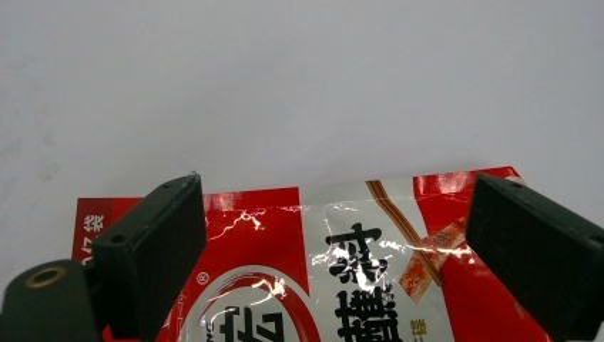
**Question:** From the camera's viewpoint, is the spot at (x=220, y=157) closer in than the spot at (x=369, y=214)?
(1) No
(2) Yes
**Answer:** (1)

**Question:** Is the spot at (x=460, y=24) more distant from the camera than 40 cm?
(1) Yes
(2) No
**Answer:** (2)

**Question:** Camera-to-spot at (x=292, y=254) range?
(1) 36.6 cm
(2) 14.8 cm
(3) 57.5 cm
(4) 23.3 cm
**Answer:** (2)

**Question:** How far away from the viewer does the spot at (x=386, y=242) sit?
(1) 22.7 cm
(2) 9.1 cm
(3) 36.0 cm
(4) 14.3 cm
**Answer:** (4)

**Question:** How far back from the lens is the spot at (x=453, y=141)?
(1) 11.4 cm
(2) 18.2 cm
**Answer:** (2)

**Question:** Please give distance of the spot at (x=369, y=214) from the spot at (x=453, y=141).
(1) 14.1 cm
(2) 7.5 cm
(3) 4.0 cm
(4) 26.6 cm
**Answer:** (2)

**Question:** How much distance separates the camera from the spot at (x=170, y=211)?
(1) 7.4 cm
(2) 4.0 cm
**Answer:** (1)

